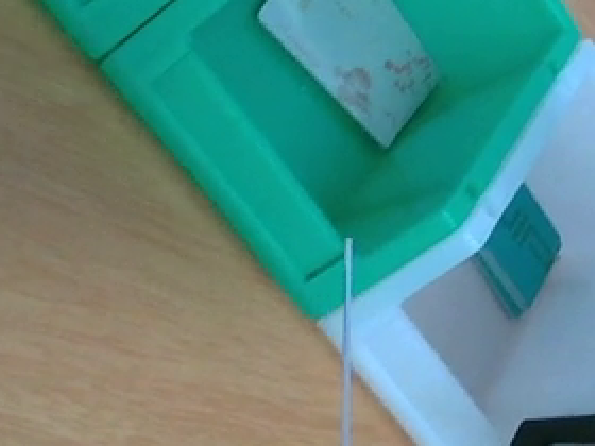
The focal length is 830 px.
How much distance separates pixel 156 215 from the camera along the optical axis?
314 mm

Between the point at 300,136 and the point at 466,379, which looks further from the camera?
the point at 466,379

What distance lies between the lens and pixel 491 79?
0.396m

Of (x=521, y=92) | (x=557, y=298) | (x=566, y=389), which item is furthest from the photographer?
(x=557, y=298)

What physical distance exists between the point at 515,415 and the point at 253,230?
0.167 meters

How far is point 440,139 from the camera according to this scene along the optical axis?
14.36 inches

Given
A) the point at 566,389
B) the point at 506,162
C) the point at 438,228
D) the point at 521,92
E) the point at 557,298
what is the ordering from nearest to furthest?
the point at 438,228 < the point at 506,162 < the point at 521,92 < the point at 566,389 < the point at 557,298

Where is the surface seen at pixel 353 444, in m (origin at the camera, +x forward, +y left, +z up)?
(0.346, -0.024, -0.094)

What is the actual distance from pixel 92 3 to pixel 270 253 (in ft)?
0.342

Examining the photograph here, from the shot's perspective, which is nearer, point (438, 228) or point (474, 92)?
point (438, 228)

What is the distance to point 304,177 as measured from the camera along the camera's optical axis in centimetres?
36.3

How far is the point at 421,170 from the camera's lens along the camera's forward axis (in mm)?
343

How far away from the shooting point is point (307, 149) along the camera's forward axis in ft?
1.208

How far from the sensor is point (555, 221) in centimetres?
43.7

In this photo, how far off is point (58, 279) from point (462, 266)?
8.06 inches

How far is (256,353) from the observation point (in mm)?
327

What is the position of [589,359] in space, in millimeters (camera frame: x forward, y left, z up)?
(384, -138, -65)

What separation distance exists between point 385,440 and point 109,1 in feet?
0.691

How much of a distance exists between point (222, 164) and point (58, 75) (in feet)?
0.225

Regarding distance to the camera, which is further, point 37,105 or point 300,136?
point 300,136

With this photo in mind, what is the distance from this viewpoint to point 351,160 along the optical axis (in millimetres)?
383

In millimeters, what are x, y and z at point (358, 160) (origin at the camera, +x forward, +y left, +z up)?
(385, -28, 29)

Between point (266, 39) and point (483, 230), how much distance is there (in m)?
0.134
